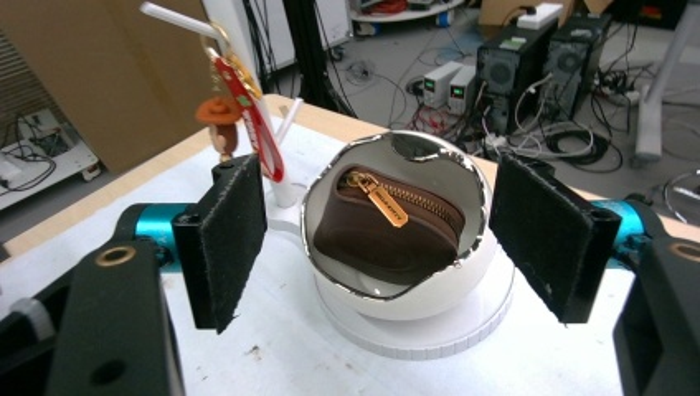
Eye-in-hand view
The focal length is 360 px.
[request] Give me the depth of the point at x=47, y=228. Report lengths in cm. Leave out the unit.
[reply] 45.2
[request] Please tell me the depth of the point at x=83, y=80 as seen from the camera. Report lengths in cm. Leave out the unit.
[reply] 147.4
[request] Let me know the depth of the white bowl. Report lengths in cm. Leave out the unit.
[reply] 21.3
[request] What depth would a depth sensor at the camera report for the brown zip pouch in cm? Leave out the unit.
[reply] 19.5
